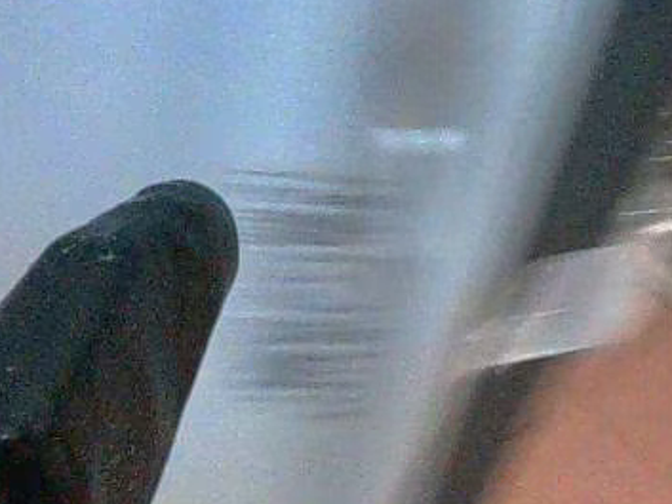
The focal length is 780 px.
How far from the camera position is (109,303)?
72 millimetres

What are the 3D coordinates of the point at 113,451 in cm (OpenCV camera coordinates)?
(-2.0, 1.8, 7.4)

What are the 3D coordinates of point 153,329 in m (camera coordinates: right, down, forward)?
(-0.018, 0.008, 0.080)

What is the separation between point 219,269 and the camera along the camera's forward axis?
0.337 feet

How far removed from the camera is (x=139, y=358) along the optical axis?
3.03 inches

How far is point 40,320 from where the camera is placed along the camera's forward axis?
71 mm

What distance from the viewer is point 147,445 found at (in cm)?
8.2

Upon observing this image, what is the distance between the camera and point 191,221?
9.5cm

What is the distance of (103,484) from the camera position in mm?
72

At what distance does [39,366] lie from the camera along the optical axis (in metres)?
0.07

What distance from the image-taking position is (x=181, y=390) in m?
0.09

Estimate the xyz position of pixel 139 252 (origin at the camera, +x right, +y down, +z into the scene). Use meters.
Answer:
(-0.020, 0.000, 0.080)
